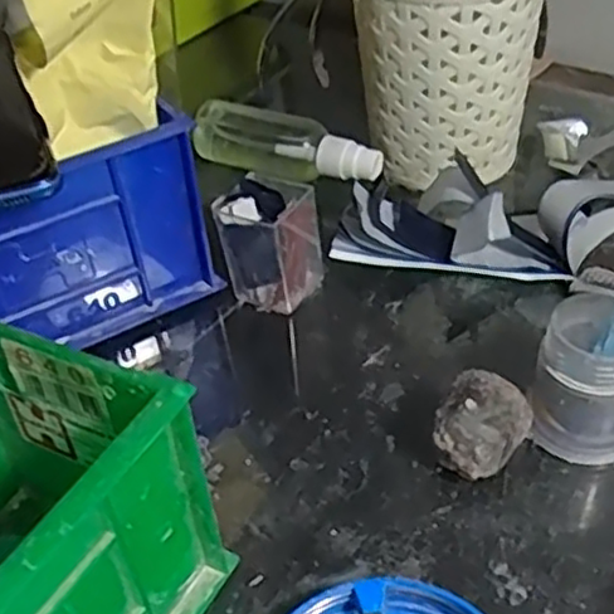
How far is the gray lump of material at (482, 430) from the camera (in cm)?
29.6
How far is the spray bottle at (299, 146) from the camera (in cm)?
46.1
